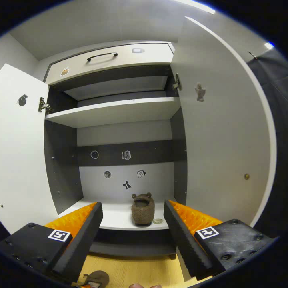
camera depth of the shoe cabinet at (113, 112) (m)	0.435
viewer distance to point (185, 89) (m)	0.293
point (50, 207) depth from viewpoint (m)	0.307
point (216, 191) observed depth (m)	0.189
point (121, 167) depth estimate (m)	0.629
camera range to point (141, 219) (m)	0.349
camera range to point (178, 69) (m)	0.302
